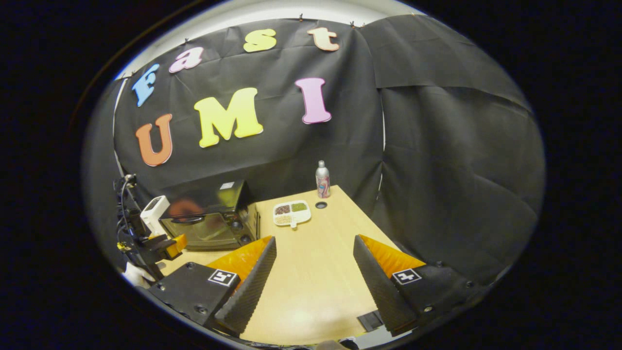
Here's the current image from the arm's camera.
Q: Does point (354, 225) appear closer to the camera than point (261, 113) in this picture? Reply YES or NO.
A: YES
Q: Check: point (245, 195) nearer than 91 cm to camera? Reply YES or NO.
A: YES
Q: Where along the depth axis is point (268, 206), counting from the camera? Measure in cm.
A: 71.6 cm
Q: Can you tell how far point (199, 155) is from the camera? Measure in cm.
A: 65.6 cm
